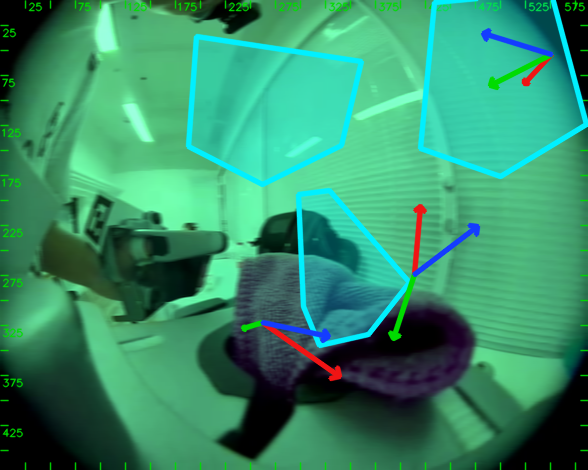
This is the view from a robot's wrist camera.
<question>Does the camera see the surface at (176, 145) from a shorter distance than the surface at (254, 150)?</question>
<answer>no</answer>
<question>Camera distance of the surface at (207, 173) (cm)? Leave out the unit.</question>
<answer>345</answer>
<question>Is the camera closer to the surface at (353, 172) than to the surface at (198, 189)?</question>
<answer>yes</answer>
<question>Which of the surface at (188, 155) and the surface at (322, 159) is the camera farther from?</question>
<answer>surface at (188, 155)</answer>
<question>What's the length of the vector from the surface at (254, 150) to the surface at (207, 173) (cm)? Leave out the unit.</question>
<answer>307</answer>
